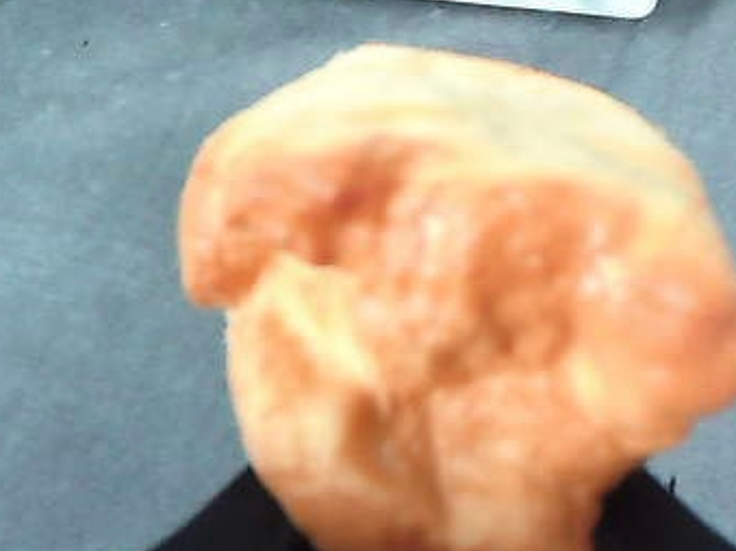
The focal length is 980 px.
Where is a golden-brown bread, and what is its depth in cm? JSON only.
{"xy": [467, 265], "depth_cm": 7.4}
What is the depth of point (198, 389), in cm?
37.2
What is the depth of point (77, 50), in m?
0.477
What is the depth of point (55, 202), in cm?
43.5
